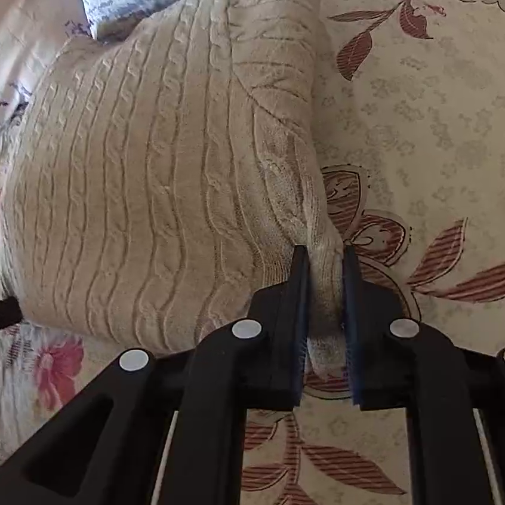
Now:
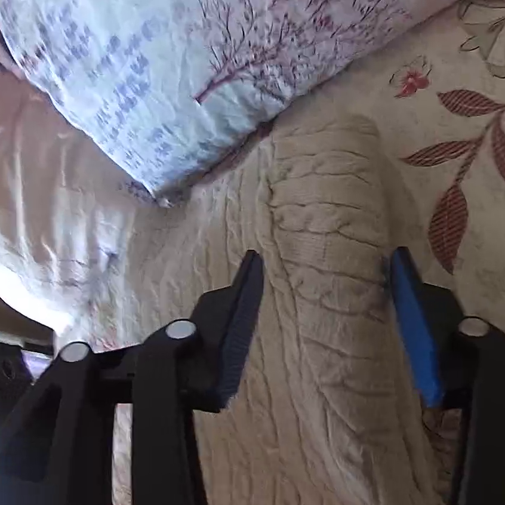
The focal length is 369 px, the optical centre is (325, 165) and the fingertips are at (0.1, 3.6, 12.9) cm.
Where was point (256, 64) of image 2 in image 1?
out of view
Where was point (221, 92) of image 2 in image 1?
out of view
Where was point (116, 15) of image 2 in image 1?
out of view
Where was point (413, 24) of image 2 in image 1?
out of view
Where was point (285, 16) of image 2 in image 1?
out of view
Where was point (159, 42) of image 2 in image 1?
out of view
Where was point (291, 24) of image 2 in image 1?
out of view
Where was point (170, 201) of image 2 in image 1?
[108, 41]
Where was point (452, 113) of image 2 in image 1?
out of view
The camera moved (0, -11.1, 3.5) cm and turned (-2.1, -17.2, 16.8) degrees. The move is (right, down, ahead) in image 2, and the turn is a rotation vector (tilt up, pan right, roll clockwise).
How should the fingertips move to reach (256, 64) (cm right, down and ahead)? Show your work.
Same point in image 1: out of view, so can't triangulate
Depth ≈ 19.8 cm
Right of the camera ≈ -3.8 cm
Down from the camera ≈ -5.7 cm
From the fingertips = (right, down, depth) - fingertips = (-3.8, -5.7, 19.8) - (0.1, 3.6, 12.9) = (-3.9, -9.3, 6.9) cm
Between the fingers? no
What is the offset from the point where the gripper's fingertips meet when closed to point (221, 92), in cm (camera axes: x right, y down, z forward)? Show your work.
Same point in image 1: out of view, so can't triangulate
Depth ≈ 21.5 cm
Right of the camera ≈ -6.3 cm
Down from the camera ≈ -4.4 cm
From the fingertips = (right, down, depth) - fingertips = (-6.3, -4.4, 21.5) - (0.1, 3.6, 12.9) = (-6.4, -8.0, 8.6) cm
Between the fingers? no
